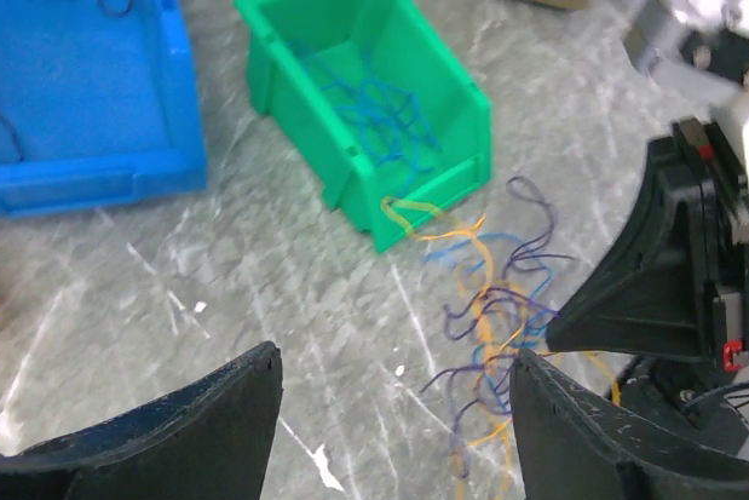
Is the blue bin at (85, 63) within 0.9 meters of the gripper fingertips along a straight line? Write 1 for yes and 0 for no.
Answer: 1
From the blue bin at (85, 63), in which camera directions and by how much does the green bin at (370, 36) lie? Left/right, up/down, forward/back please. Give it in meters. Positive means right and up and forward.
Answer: [0.191, 0.048, 0.062]
